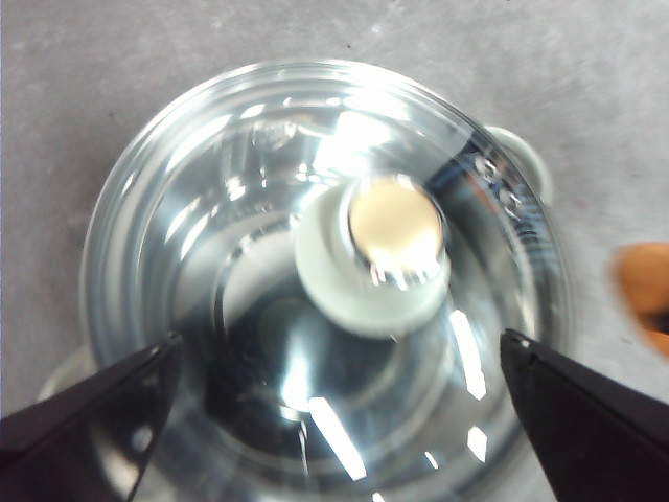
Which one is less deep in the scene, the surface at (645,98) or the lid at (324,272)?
lid at (324,272)
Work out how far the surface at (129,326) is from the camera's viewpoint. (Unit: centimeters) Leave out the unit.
21
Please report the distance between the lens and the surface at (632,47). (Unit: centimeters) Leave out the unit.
58
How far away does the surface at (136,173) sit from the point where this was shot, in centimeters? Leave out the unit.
23
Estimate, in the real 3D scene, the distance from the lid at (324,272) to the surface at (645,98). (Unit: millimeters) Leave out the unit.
544
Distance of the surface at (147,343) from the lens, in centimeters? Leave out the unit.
22
